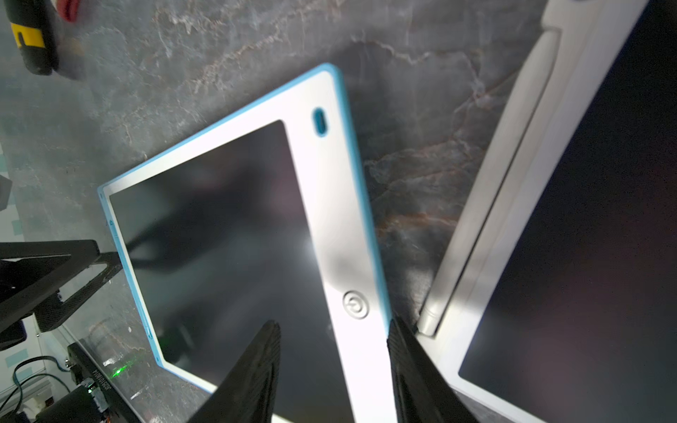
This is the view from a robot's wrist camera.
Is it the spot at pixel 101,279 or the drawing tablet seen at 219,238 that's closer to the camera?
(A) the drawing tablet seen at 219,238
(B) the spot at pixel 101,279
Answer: A
